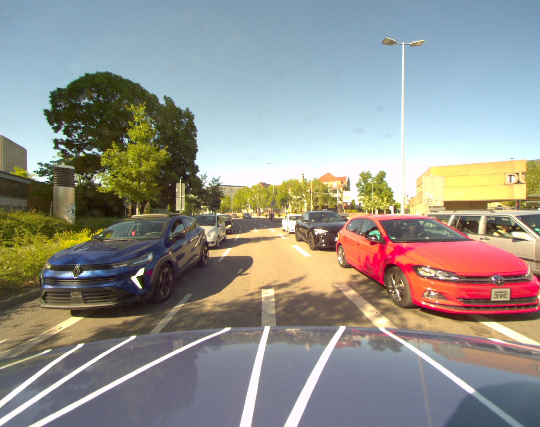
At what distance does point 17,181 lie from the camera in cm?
2034

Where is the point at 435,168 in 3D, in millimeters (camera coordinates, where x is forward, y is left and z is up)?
(30429, -22237, 6034)

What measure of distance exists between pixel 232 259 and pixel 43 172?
55.0 feet

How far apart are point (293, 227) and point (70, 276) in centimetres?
1375

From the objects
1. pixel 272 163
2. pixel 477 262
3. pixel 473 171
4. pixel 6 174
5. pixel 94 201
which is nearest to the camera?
pixel 477 262

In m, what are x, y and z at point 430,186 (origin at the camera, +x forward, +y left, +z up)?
(11.77, -8.33, 1.39)

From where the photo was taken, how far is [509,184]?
27.3 metres

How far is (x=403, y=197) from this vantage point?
14.1 metres

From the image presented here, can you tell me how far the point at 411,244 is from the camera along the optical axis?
15.7 feet

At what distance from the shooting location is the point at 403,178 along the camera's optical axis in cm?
1405

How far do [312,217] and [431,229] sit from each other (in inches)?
235

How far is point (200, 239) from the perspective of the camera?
632 cm

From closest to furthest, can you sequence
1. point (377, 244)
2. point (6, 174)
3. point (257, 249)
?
point (377, 244) → point (257, 249) → point (6, 174)

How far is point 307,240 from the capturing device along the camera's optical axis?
9.51m

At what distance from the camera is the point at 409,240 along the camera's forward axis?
484cm

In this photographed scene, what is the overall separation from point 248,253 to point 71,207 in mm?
11637

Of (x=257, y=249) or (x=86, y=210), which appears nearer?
(x=257, y=249)

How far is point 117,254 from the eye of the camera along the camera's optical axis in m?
3.74

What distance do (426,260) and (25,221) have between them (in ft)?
51.5

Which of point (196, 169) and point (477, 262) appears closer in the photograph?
point (477, 262)

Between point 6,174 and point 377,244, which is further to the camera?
point 6,174

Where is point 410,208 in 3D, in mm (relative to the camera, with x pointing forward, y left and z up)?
(54386, -33875, 1024)

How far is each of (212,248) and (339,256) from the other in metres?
5.83
